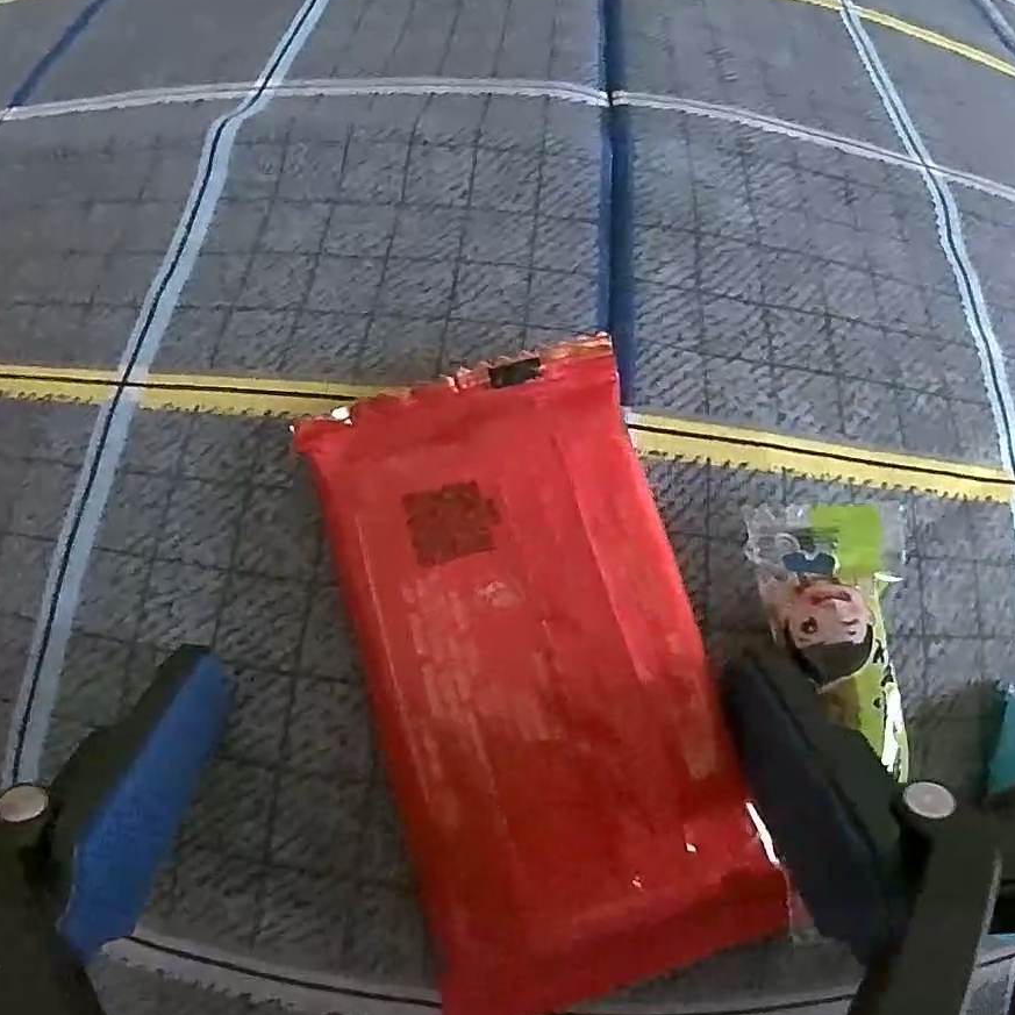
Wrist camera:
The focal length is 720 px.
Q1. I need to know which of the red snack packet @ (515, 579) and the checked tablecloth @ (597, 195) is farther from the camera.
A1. the checked tablecloth

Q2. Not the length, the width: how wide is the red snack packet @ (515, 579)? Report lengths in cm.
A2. The red snack packet @ (515, 579): about 5.4 cm.

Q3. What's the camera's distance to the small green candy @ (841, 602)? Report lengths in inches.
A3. Roughly 4.2 in from the viewpoint.

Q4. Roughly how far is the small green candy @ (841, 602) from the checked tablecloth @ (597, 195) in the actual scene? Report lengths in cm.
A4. Just about 11.2 cm.

